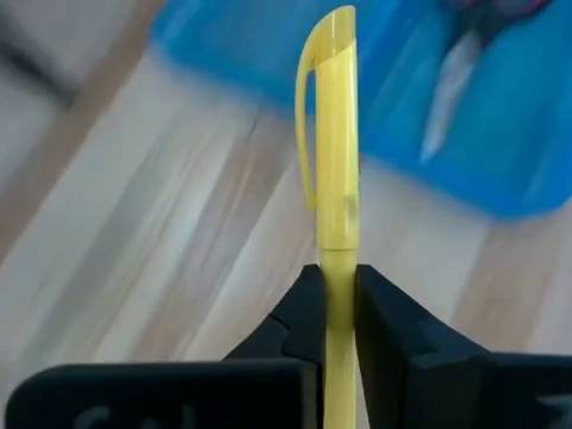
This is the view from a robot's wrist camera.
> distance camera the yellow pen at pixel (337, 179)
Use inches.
3.8 in
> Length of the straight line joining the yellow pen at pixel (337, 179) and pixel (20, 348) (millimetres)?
237 mm
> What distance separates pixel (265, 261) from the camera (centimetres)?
24.4 cm
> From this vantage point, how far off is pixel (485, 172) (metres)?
0.253 m
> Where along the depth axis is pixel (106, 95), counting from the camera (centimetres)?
27.7 cm
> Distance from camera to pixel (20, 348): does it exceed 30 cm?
no
